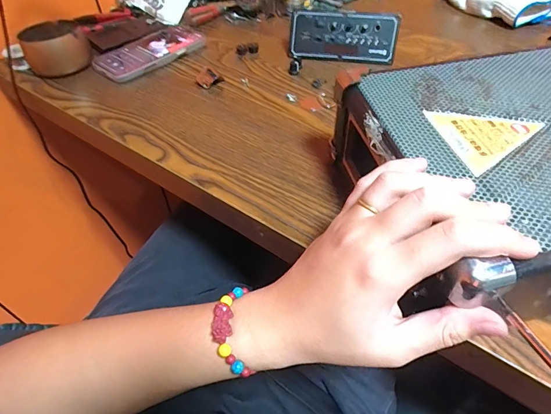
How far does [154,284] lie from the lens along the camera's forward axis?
0.478 metres

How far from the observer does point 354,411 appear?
0.379 m

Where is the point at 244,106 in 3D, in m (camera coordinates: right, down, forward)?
(-0.038, -0.125, 0.450)

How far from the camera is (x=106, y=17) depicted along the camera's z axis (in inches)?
23.33

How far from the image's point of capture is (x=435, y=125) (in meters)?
0.267

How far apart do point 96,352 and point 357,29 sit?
19.25 inches

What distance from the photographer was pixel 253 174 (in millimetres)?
370

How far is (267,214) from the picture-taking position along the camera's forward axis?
1.107ft

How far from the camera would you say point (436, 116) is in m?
0.274

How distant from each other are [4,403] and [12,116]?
41.4 centimetres

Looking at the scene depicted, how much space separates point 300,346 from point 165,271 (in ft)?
0.998

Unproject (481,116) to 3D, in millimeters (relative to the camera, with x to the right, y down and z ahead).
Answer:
(155, -68, 272)

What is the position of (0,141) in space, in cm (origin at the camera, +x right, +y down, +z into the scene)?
(-40.6, -9.7, 53.4)

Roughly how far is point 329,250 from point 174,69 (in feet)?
1.309

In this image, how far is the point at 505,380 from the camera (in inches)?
11.36

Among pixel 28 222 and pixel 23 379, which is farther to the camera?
pixel 28 222

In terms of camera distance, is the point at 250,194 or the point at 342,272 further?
the point at 250,194

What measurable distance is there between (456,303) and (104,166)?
27.88 inches

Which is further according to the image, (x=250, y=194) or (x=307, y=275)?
(x=250, y=194)

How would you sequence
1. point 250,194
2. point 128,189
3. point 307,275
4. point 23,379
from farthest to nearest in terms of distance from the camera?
point 128,189 > point 250,194 > point 23,379 > point 307,275

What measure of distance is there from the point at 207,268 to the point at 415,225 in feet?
1.225

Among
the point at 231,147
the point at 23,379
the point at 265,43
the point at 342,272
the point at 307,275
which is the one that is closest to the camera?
the point at 342,272

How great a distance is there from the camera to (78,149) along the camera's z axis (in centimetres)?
62.9
